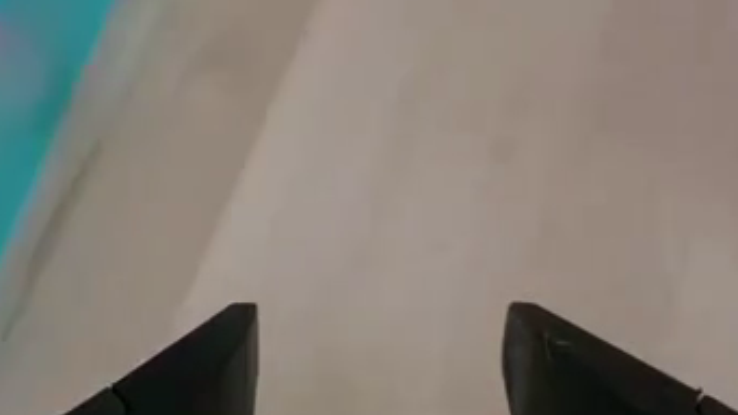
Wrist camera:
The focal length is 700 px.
Between the spot at pixel (117, 31) and the spot at pixel (189, 377), the one closer to the camera is the spot at pixel (189, 377).
The image puts the spot at pixel (245, 275) at a depth of 0.216 m.
The spot at pixel (343, 403) has a depth from the camera of 0.208 m.
From where the picture was taken, the spot at pixel (55, 65) is about 0.211 m away.
Measured point to point, the spot at pixel (189, 377) and the spot at pixel (117, 31) are 0.189 m apart.
